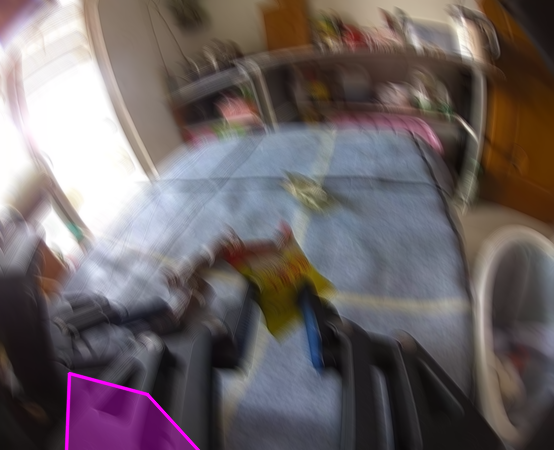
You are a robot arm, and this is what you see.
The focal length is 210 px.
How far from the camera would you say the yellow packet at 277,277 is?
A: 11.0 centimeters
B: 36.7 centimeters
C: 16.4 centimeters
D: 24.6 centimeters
A
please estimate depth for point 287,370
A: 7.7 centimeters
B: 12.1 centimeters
B
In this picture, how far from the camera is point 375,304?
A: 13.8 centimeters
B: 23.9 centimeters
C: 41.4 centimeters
A
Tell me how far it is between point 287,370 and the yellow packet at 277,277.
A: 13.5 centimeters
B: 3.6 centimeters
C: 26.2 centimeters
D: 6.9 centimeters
D
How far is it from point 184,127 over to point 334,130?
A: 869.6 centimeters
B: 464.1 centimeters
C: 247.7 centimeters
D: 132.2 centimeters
D
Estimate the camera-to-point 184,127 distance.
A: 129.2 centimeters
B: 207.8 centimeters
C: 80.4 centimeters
A
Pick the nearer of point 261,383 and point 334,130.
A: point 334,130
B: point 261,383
B
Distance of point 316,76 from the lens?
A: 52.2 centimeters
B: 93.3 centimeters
B
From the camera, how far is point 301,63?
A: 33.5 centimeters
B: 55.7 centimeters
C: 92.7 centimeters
C
